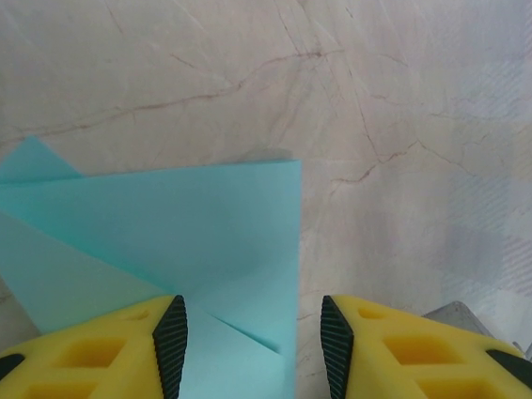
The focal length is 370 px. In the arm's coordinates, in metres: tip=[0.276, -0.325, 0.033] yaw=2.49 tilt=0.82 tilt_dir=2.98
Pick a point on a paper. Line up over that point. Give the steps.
Paper: pixel (208, 235)
Where the gripper would land: (215, 296)
Gap right in the picture ~ -0.003 m
Gap up in the picture ~ 0.019 m
Picture right, in the arm's axes = (cos(yaw), sin(yaw)) = (cos(2.49), sin(2.49)) = (-0.795, 0.606)
Picture up, in the arm's axes = (-sin(yaw), cos(yaw)) = (-0.606, -0.795)
Move = gap right * picture right + gap up * picture up = -0.003 * (-0.795, 0.606) + 0.019 * (-0.606, -0.795) = (-0.009, -0.017) m
Target = tip + move = (0.276, -0.325) + (-0.009, -0.017) = (0.267, -0.342) m
Length of the move = sqrt((-0.009)**2 + (-0.017)**2) = 0.019 m
Already lined up (within 0.02 m)? 0.019 < 0.02, so yes
